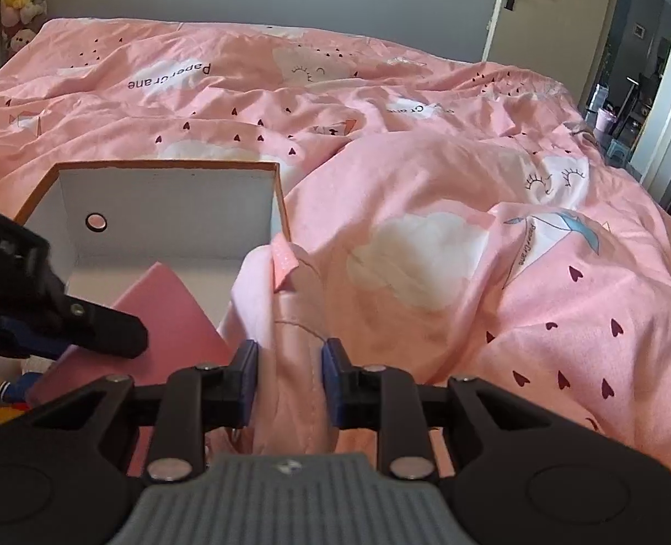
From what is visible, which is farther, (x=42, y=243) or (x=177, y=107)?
(x=177, y=107)

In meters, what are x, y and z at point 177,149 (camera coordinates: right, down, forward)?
(-0.210, -0.164, 0.507)

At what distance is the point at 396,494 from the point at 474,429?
25 mm

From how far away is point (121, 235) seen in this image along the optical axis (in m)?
0.376

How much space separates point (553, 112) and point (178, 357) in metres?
1.114

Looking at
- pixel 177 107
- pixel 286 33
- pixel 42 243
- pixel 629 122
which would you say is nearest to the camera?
pixel 42 243

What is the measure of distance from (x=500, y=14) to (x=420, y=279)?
1970 millimetres

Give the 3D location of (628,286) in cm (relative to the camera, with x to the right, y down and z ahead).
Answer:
(24.0, 1.4, 27.4)

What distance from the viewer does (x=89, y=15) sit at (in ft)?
4.959

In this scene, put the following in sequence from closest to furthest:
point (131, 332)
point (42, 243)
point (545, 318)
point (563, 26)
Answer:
point (42, 243), point (131, 332), point (545, 318), point (563, 26)

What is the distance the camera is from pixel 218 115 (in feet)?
2.099

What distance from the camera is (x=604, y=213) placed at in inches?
19.45

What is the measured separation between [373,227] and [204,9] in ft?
6.047

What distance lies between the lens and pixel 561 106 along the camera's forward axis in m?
0.982

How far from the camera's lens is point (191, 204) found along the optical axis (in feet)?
1.210

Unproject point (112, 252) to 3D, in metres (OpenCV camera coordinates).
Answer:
(-0.230, -0.019, 0.385)

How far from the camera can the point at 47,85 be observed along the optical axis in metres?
0.600

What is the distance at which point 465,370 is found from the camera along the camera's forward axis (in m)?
0.314

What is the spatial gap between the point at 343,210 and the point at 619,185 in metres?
0.521

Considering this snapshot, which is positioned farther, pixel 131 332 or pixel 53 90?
pixel 53 90

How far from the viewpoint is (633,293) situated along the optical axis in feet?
0.880

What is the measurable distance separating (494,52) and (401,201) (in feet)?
6.161

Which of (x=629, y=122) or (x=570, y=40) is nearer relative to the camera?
(x=570, y=40)
